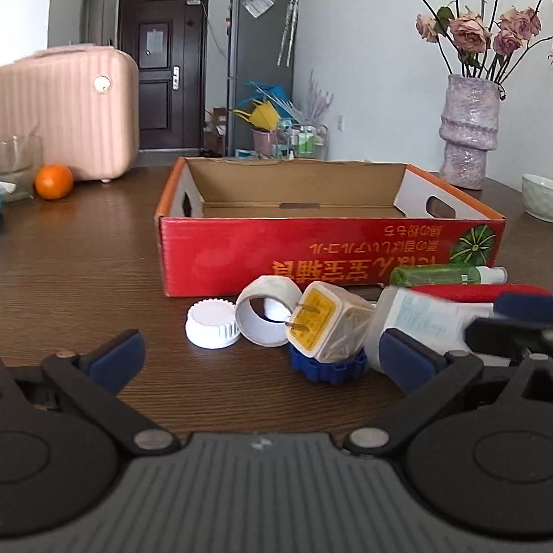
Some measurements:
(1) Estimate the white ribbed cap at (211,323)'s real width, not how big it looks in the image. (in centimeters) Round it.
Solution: 4 centimeters.
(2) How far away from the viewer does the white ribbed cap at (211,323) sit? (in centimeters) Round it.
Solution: 25 centimeters.
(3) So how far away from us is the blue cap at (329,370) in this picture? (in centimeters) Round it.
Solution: 21 centimeters.
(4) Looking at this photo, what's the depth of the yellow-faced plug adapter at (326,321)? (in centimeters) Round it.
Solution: 21 centimeters.
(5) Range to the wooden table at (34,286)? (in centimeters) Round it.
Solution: 29 centimeters.
